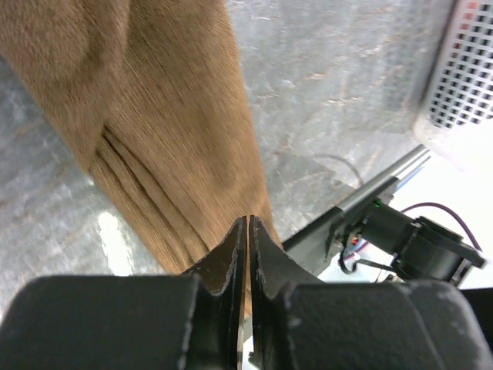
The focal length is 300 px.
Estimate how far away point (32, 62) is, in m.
0.097
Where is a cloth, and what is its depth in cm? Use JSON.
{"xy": [135, 81], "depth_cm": 12.2}
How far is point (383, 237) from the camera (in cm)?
42.4
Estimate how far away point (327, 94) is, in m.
0.243
